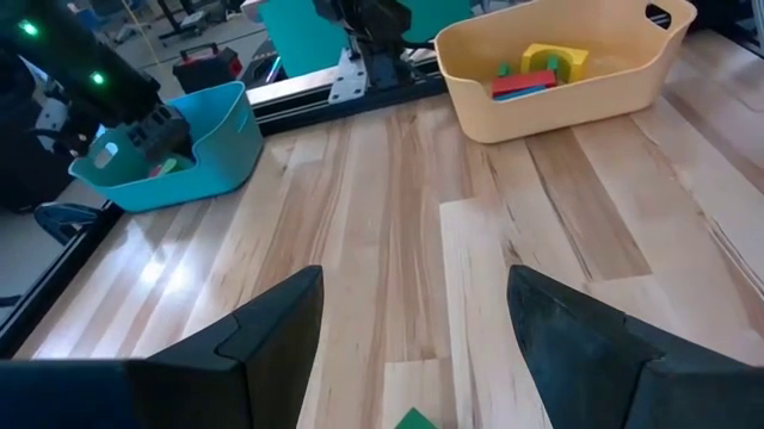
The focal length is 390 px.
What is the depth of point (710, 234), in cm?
25.2
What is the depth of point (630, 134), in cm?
34.1
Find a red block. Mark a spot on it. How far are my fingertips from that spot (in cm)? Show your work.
Where the fingertips would meet: pixel (420, 285), depth ≈ 11.0 cm
Red block: pixel (516, 82), depth ≈ 39.2 cm
Forward = object depth - fingertip depth = 39.2 - 11.0 = 28.2 cm
Right of the fingertips ≈ 12.4 cm
Down from the fingertips ≈ -15.7 cm
Distance = sqrt(forward^2 + right^2 + down^2) = sqrt(28.2^2 + 12.4^2 + (-15.7)^2) = 34.6 cm
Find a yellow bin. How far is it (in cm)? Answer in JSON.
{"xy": [605, 28], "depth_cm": 40.6}
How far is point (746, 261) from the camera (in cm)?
23.3
